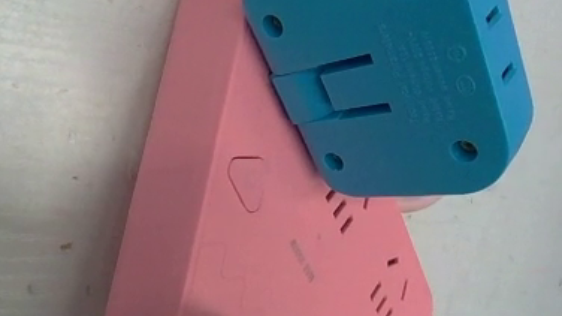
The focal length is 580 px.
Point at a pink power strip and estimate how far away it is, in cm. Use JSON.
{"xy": [239, 240], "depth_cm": 15.1}
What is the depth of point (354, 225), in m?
0.188
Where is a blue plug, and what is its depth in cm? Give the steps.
Position in the image: (381, 26)
Endpoints: (285, 108), (510, 17)
Size in pixels = √((510 - 285)² + (108 - 17)²) = 243 px
Actual size ≈ 5.6 cm
Distance from the camera = focal length · actual size / size in pixels = 580 · 5.6 / 243 = 13.4 cm
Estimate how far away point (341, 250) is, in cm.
18.4
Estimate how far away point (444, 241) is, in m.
0.269
